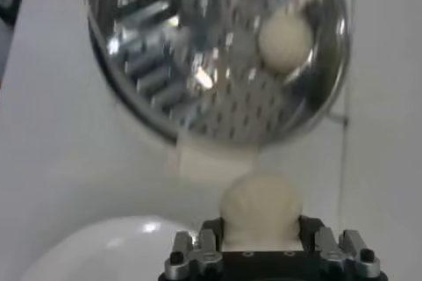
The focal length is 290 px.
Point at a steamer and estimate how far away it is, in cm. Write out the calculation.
Location: (221, 63)
Edges: (103, 70), (347, 70)
Apparent size = 347 - 103 = 244 px
Real size ≈ 28.1 cm
Distance from the camera = focal length · real size / apparent size = 290 · 28.1 / 244 = 33.4 cm
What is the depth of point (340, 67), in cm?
36.0
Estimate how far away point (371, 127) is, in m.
0.579
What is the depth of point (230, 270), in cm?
14.9
